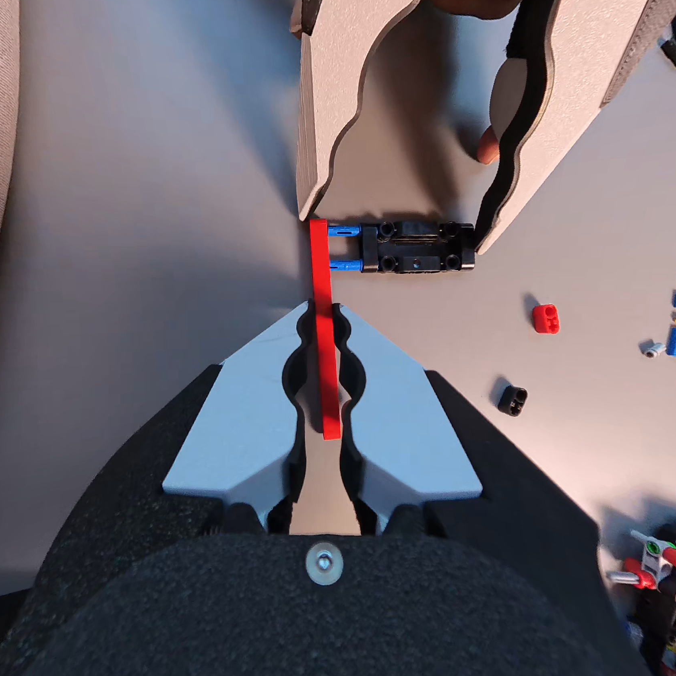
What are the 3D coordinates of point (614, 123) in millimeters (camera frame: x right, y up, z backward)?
(150, 116, -181)

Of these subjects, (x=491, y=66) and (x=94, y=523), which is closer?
(x=94, y=523)

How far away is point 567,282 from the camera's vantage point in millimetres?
179

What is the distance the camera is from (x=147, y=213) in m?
0.14

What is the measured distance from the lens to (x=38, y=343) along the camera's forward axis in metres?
0.14

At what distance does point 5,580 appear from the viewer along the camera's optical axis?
0.441 feet

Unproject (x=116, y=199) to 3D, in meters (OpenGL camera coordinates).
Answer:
(-0.097, 0.061, -0.138)

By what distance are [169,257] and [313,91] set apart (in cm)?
8.9

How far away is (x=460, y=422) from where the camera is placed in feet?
0.26

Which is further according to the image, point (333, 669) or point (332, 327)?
point (332, 327)

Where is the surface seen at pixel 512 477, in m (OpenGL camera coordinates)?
(0.035, -0.028, -0.067)

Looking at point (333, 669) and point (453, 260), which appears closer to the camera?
point (333, 669)

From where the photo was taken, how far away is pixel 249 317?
15.0cm

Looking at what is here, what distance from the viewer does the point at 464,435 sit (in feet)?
0.25

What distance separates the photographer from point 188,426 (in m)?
0.07

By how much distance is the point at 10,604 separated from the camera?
12.9 centimetres

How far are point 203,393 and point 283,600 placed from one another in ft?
0.17

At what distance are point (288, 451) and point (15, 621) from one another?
0.510ft

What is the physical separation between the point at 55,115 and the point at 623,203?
0.28 m

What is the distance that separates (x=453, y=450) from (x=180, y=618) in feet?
0.19
